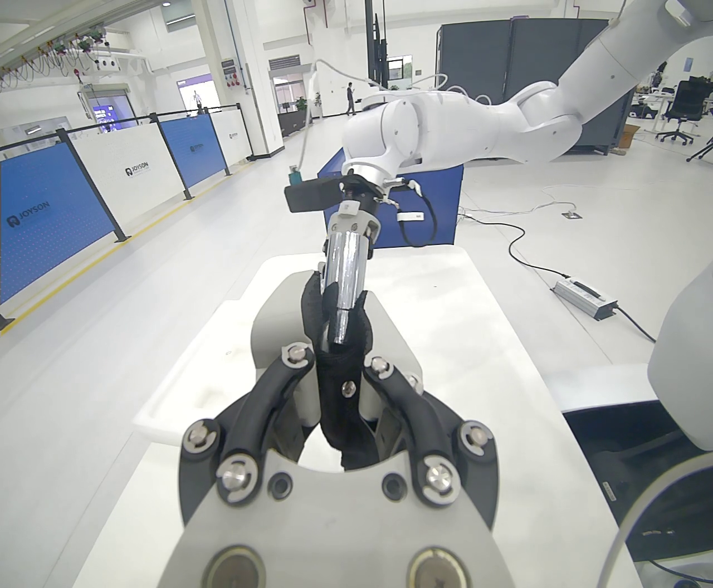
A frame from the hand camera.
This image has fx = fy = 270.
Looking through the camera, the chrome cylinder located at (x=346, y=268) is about thirteen centimetres away.
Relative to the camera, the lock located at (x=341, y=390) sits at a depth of eleven centimetres.
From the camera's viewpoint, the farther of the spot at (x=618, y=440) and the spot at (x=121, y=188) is the spot at (x=121, y=188).
